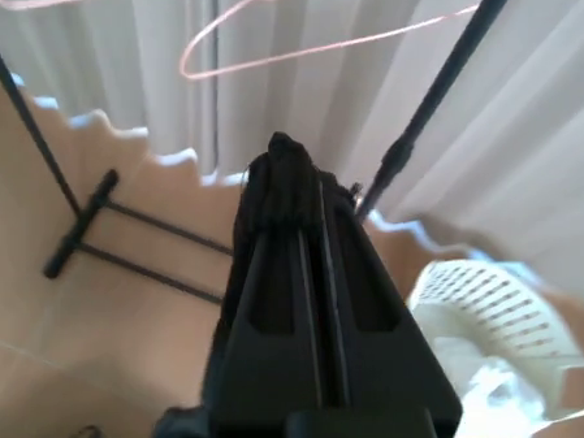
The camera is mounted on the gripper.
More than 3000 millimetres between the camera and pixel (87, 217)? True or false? false
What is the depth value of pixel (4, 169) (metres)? 1.355 metres
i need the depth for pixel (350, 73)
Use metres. 0.998 metres
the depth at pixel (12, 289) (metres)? 1.187 metres
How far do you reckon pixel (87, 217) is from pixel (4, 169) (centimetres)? 35.7 centimetres
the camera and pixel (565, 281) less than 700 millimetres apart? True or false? false
